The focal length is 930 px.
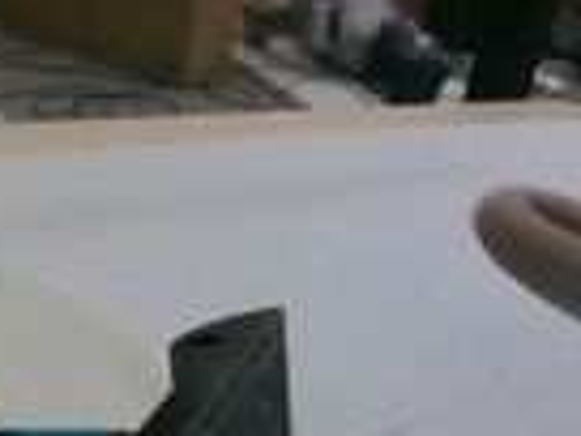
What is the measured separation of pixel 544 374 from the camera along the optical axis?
36.6 centimetres

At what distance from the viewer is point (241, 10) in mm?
2823

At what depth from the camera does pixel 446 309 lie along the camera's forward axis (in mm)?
399

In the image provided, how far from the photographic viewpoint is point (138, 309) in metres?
0.358

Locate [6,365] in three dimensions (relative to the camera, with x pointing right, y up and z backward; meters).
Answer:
(-0.084, -0.046, -0.297)

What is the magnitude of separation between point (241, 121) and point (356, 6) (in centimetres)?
216.9

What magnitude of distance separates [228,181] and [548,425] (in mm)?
208

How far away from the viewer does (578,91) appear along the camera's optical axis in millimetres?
3353

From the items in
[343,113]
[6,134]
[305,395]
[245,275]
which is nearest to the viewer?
[305,395]

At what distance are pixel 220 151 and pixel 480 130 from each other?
0.208 m

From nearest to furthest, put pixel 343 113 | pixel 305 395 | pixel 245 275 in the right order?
pixel 305 395 → pixel 245 275 → pixel 343 113

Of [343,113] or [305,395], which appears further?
[343,113]

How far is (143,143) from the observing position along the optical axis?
1.617 ft

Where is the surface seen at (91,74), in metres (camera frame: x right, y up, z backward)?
(-0.457, 0.333, -2.409)

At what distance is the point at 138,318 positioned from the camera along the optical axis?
1.155 feet

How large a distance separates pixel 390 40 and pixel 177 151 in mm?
2244

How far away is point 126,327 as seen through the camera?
347mm

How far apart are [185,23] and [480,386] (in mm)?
2144

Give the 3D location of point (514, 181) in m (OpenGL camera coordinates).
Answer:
(0.136, 0.022, -0.553)

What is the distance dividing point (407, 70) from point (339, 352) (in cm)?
229.6

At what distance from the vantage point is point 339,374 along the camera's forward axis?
1.121ft
